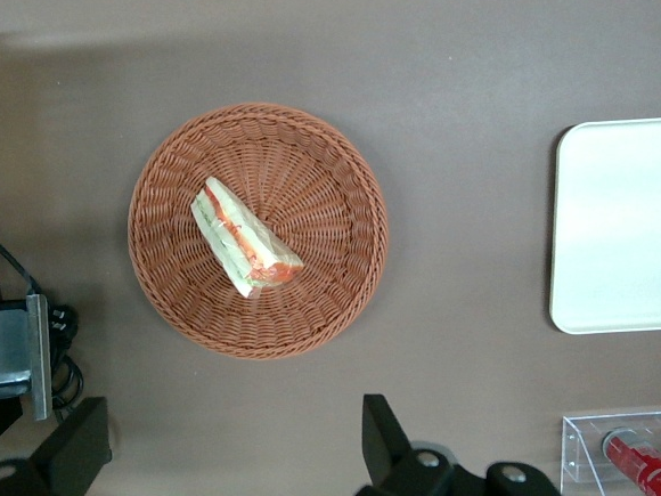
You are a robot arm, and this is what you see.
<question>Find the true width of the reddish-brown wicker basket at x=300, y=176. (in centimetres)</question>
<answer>28.9 cm</answer>
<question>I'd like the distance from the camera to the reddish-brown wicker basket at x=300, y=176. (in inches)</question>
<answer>20.6 in</answer>
